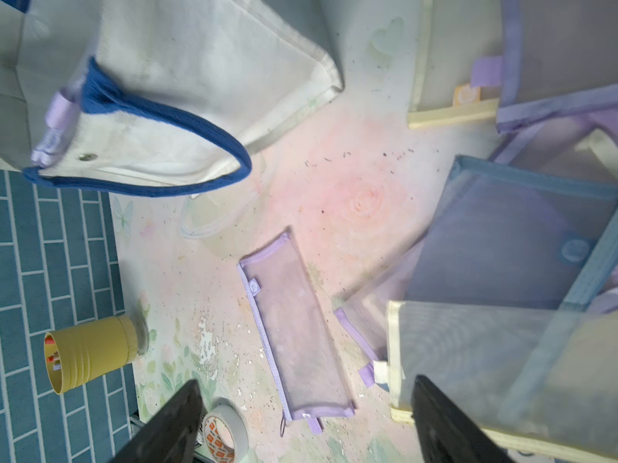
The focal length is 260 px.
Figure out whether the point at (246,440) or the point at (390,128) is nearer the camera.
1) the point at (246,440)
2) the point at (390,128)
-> 2
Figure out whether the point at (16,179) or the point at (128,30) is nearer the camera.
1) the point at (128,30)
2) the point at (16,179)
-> 1
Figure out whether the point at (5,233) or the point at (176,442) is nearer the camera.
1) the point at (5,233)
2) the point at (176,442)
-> 2
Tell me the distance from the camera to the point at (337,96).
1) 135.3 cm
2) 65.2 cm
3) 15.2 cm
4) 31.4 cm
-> 4
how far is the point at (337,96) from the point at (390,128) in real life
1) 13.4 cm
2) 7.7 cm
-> 2
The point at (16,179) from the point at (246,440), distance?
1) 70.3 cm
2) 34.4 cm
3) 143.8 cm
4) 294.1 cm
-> 1
